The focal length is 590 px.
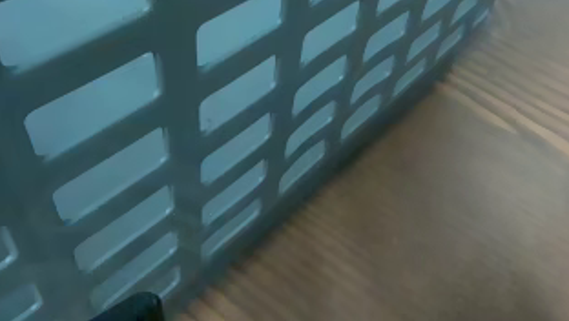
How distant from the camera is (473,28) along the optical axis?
0.30 meters

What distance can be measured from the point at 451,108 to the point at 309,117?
148mm

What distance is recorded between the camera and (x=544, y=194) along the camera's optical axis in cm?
28.1

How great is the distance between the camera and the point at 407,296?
24.9cm

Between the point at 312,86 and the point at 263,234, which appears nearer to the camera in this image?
the point at 312,86

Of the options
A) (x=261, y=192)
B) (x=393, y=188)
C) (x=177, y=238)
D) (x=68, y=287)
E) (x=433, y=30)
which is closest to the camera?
(x=68, y=287)

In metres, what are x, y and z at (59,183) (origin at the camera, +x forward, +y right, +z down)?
(0.128, -0.043, 0.004)

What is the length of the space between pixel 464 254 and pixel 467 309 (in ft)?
0.09

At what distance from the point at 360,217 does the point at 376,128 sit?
4.5 centimetres

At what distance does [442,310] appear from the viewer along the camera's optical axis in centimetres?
24.4

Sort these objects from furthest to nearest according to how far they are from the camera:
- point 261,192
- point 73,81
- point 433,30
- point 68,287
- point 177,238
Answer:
point 433,30, point 261,192, point 177,238, point 68,287, point 73,81

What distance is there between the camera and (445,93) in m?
0.33

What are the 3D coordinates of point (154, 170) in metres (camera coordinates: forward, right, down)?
(0.150, -0.030, 0.002)

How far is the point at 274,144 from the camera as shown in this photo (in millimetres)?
191

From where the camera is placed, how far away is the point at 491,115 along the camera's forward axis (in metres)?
0.32

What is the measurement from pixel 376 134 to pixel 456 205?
0.06 m

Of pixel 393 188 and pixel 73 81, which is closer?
pixel 73 81

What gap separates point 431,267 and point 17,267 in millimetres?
171

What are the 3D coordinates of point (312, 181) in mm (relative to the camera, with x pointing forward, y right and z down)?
(263, 14, 9)

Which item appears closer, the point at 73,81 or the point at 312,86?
the point at 73,81

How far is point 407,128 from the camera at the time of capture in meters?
0.31

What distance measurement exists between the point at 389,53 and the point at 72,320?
133 millimetres

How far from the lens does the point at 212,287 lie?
254 millimetres
